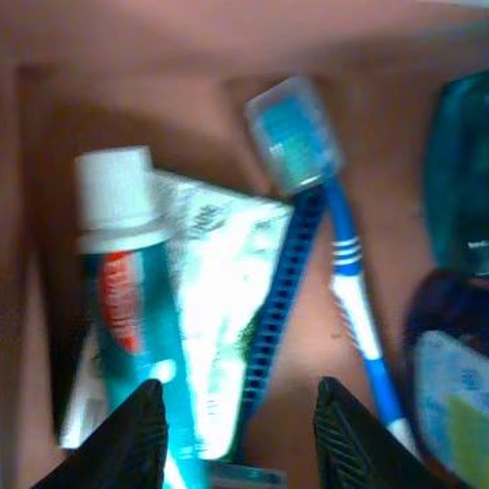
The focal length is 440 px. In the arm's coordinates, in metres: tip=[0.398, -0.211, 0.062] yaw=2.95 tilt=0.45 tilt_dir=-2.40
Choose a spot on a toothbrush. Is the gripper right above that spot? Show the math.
Toothbrush: at (292, 135)
Where the gripper would land: (201, 338)
Error right in the picture ≈ 0.034 m
Error up in the picture ≈ 0.066 m
Picture right, in the arm's axes = (cos(yaw), sin(yaw)) = (cos(2.95), sin(2.95)) = (-0.982, 0.190)
Picture up, in the arm's axes = (-sin(yaw), cos(yaw)) = (-0.190, -0.982)
Move = error right × picture right + error up × picture up = 0.034 × (-0.982, 0.190) + 0.066 × (-0.190, -0.982) = (-0.046, -0.058) m
Goal = tip + move = (0.398, -0.211) + (-0.046, -0.058) = (0.352, -0.269) m
Distance to move = √((-0.046)² + (-0.058)²) = 0.074 m
Lined up (within 0.02 m)? 0.074 ≥ 0.02, so no
